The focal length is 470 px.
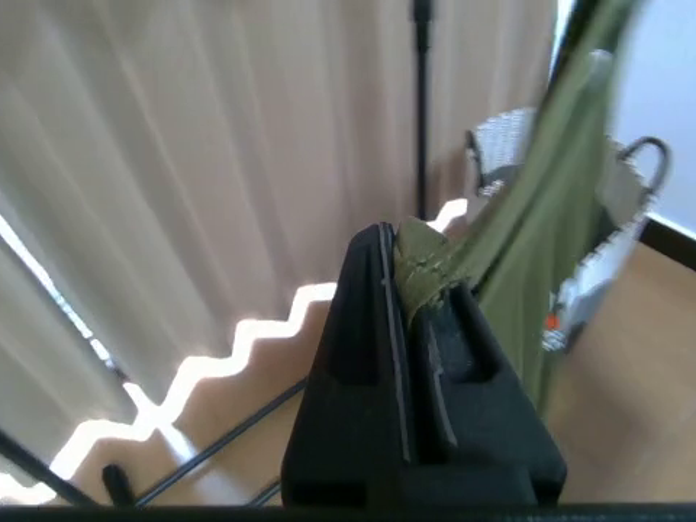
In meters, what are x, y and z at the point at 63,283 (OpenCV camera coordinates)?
(-0.481, 0.037, 0.800)

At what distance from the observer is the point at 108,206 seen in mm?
797

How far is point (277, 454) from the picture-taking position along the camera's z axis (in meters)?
1.010

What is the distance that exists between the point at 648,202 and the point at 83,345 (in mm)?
1062

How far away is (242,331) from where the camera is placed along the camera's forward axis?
118.4 centimetres

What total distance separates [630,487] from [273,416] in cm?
74.5

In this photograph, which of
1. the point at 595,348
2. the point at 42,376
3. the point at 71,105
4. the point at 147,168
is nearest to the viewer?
the point at 71,105

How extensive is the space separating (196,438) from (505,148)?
97.4 centimetres

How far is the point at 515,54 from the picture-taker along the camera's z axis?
1.219m

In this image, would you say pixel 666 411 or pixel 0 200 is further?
pixel 666 411

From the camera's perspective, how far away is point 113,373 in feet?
3.185

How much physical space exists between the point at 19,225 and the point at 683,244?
153.8cm

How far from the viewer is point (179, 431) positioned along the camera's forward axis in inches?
42.20

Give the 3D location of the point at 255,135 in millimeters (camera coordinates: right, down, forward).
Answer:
(-175, -241, 899)

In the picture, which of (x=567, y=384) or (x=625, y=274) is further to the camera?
(x=625, y=274)

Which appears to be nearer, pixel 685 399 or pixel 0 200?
pixel 0 200

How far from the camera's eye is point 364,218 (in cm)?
121.8

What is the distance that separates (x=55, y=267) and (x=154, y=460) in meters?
0.496

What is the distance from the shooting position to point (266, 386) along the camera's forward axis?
113.3cm

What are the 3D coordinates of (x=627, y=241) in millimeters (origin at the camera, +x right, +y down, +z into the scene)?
(492, -35, 813)

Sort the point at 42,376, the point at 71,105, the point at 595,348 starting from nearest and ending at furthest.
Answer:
the point at 71,105, the point at 42,376, the point at 595,348

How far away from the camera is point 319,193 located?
106.3 centimetres

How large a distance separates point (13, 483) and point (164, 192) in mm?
696
